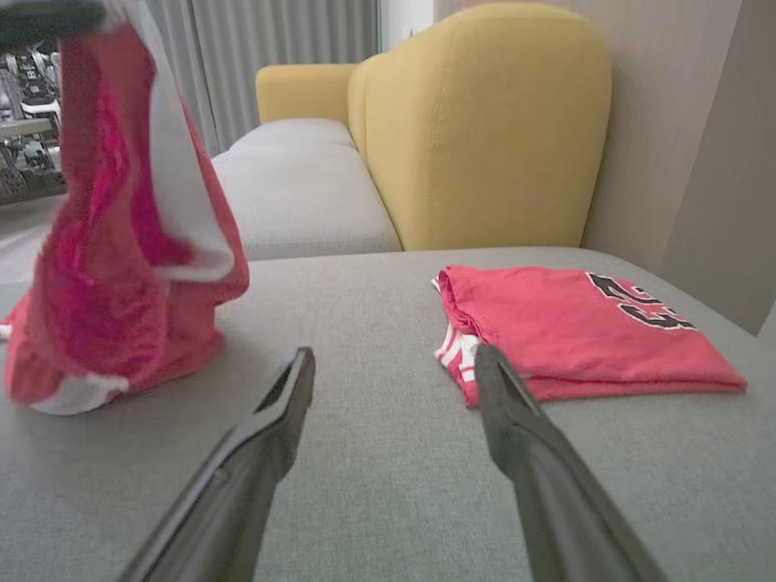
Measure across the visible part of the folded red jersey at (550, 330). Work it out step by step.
Real size ~ 21.5 cm
Edges: (444, 337), (691, 323)
Size in the image = sqrt((691 - 444)**2 + (337 - 323)**2) = 247 px
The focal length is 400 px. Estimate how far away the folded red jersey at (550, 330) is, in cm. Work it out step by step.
Distance = focal length * real size / size in the image = 400 * 21.5 / 247 = 34.8 cm
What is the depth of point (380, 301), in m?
0.402
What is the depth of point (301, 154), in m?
1.286
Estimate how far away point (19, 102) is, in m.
2.348
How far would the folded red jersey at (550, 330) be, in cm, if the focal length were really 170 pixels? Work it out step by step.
Distance = focal length * real size / size in the image = 170 * 21.5 / 247 = 14.8 cm
